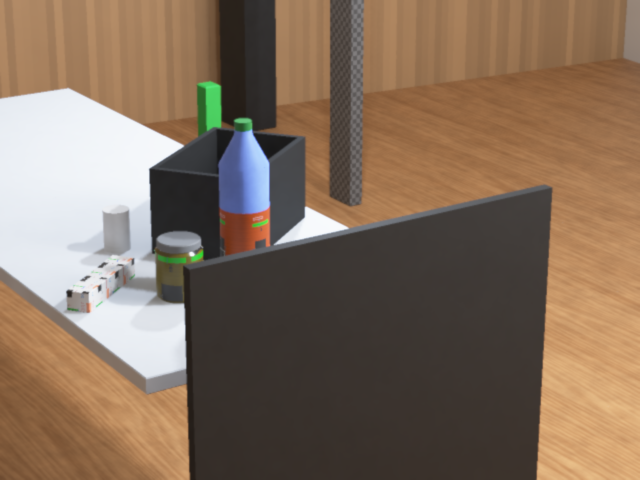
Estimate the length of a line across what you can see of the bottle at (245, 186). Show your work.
Real size: about 8.6 cm
Opposite edges: (219, 187), (268, 186)
Size in the image = sqrt((268 - 219)^2 + (187 - 186)^2) = 49 px
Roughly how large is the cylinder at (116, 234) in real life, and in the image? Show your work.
Real size: about 9.0 cm
Opposite edges: (115, 205), (117, 252)
Size in the image = sqrt((117 - 115)^2 + (252 - 205)^2) = 47 px
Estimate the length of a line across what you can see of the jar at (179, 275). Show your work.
Real size: about 12.8 cm
Opposite edges: (179, 231), (179, 303)
Size in the image = 303 - 231 = 72 px
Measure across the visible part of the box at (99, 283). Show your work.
Real size: about 5.4 cm
Opposite edges: (91, 272), (109, 295)
Size in the image = sqrt((109 - 91)^2 + (295 - 272)^2) = 29 px
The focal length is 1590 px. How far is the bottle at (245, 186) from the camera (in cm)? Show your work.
Distance = focal length * real size / size in the image = 1590 * 8.6 / 49 = 279.1 cm
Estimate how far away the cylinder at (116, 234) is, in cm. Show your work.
Distance = focal length * real size / size in the image = 1590 * 9.0 / 47 = 304.5 cm
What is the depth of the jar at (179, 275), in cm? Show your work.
Distance = focal length * real size / size in the image = 1590 * 12.8 / 72 = 282.7 cm
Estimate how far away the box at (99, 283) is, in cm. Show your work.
Distance = focal length * real size / size in the image = 1590 * 5.4 / 29 = 296.1 cm
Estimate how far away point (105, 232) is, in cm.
303.0
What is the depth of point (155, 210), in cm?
299.9
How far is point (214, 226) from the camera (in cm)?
296.6
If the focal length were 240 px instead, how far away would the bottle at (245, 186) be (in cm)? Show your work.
Distance = focal length * real size / size in the image = 240 * 8.6 / 49 = 42.1 cm
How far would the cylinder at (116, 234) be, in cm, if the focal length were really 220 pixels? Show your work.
Distance = focal length * real size / size in the image = 220 * 9.0 / 47 = 42.1 cm
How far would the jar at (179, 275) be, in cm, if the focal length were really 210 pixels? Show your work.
Distance = focal length * real size / size in the image = 210 * 12.8 / 72 = 37.3 cm
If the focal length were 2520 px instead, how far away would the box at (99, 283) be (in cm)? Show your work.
Distance = focal length * real size / size in the image = 2520 * 5.4 / 29 = 469.2 cm
